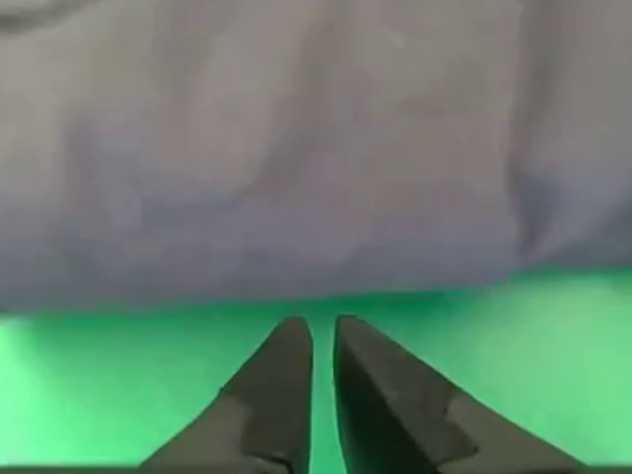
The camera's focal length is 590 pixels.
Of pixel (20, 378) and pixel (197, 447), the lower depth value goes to pixel (197, 447).
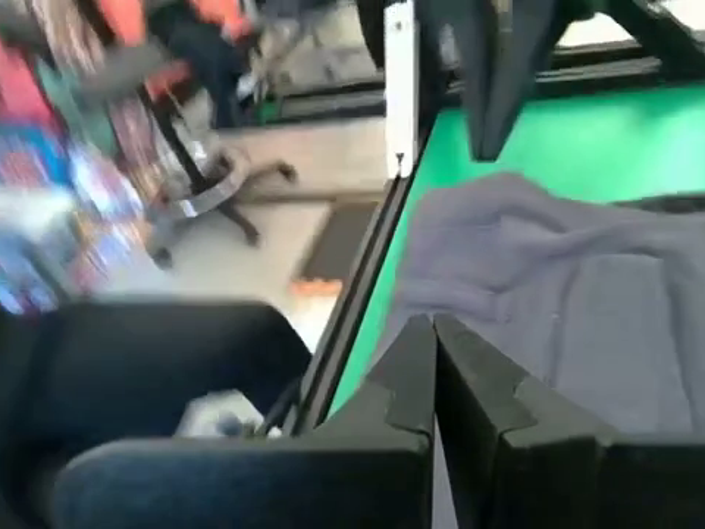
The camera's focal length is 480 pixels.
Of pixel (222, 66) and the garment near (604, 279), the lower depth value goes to the garment near (604, 279).
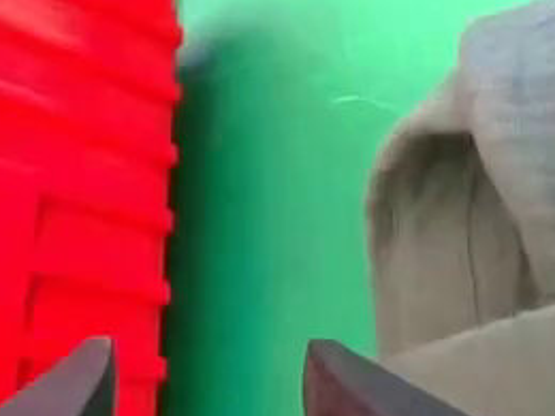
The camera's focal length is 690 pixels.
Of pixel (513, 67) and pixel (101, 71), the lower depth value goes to pixel (513, 67).
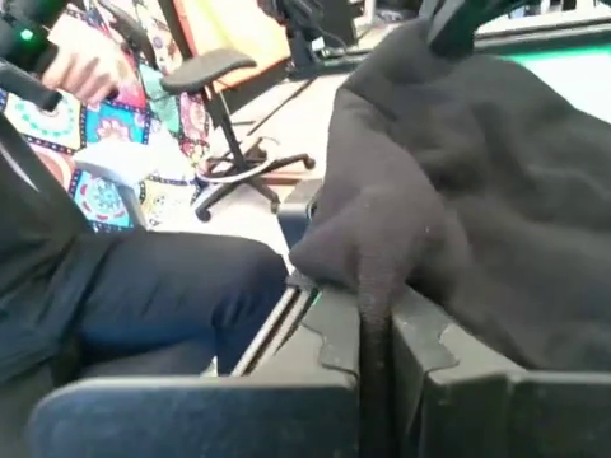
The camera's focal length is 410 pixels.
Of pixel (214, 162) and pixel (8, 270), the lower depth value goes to pixel (8, 270).
